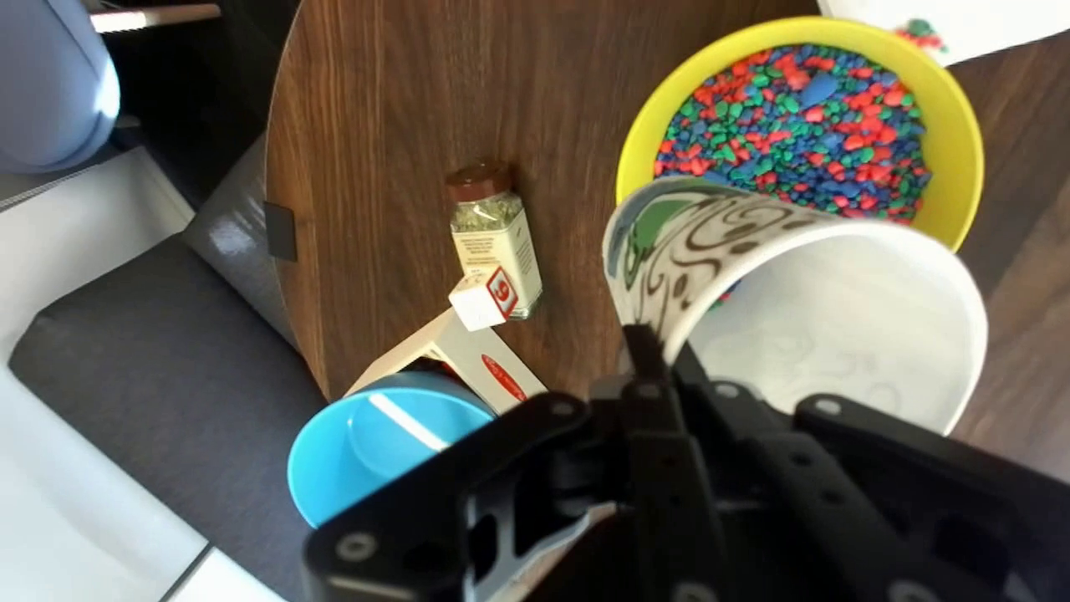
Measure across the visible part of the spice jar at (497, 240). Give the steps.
Real size ≈ 5.2 cm
Edge pixels: (457, 251), (529, 233)
Apparent size = √((529 − 457)² + (251 − 233)²) = 74 px
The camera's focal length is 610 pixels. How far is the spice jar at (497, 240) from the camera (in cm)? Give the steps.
Depth = focal length × real size / apparent size = 610 × 5.2 / 74 = 42.9 cm
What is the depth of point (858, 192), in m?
0.328
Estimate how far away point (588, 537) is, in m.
0.091
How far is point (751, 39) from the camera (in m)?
0.297
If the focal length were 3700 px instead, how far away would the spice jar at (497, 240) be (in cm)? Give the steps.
Depth = focal length × real size / apparent size = 3700 × 5.2 / 74 = 260.0 cm
